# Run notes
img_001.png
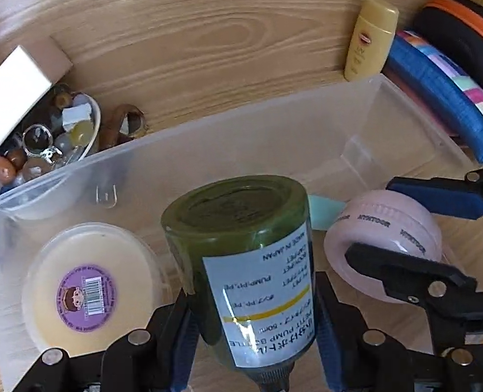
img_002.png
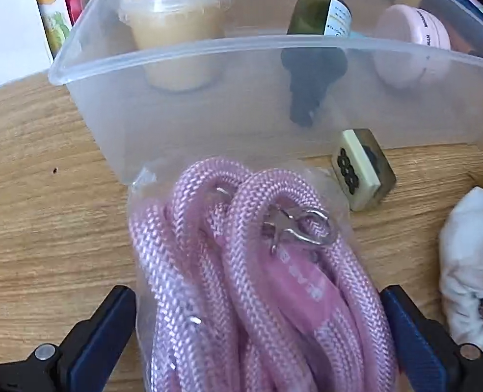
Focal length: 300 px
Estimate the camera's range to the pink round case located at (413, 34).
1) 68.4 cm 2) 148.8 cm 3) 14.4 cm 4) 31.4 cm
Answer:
3)
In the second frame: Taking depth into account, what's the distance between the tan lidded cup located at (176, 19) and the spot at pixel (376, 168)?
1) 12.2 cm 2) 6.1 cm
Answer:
1)
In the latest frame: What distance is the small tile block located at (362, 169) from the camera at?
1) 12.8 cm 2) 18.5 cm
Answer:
1)
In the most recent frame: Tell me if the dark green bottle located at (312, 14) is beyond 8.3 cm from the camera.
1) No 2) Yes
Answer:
2)
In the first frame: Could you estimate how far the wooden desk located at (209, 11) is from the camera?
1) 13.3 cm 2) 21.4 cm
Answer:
2)
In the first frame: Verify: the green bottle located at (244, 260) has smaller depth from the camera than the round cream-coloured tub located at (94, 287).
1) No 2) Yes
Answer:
2)
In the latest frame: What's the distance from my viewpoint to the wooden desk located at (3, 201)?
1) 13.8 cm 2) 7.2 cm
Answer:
1)
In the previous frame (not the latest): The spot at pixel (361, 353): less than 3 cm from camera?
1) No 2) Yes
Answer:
1)
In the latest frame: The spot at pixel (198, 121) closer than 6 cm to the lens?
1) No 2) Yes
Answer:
1)
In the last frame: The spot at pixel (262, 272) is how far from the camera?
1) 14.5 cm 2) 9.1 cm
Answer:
2)
